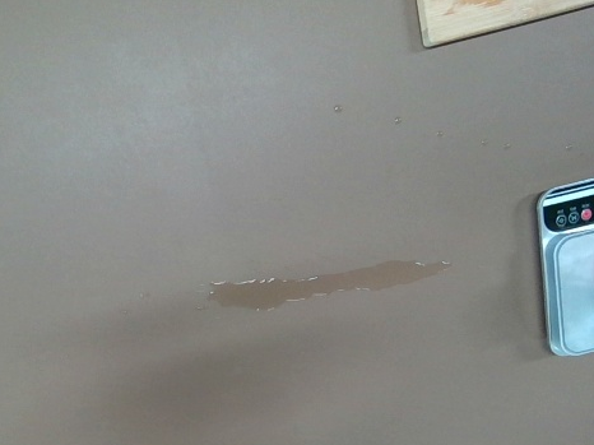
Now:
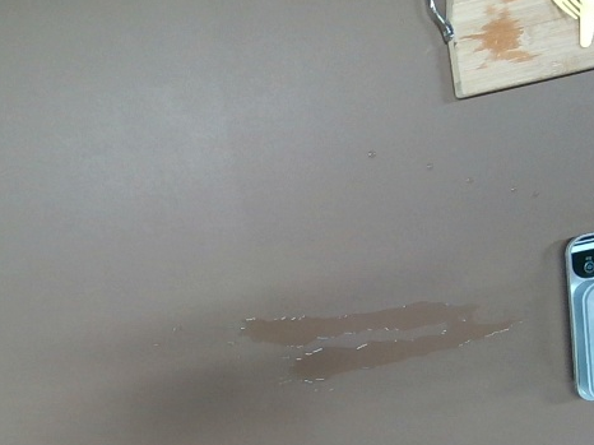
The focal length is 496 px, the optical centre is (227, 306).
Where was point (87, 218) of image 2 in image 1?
[46, 183]
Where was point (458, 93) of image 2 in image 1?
[425, 42]
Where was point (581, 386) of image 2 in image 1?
[554, 342]
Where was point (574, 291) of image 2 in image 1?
[546, 246]
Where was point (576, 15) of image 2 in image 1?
out of view
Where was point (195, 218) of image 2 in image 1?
[158, 180]
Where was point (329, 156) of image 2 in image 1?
[294, 111]
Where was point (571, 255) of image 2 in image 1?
[543, 209]
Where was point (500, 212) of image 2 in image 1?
[471, 166]
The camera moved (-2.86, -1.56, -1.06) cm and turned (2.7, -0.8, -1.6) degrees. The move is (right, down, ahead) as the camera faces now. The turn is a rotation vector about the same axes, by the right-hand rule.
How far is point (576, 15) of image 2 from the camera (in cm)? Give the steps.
In image 1: out of view, so can't triangulate
Estimated depth ≈ 52.4 cm
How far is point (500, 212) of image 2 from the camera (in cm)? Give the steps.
In image 1: (471, 166)
Lens distortion: small
Corrected for the turn = (471, 166) rotated by (-2.7, 0.8, 1.6) degrees = (480, 197)
Parallax in x = 480 − 500 = -20 px
Pixels from centre = 480 − 227 = 253 px
Depth = (focal length × move right − pixels from centre × move ahead) / parallax = (496 × (-2.86) − 253 × (-1.06)) / (-20) = (-1418.56 − (-268.18)) / (-20) = -1150.38 / (-20) = 57.5 cm
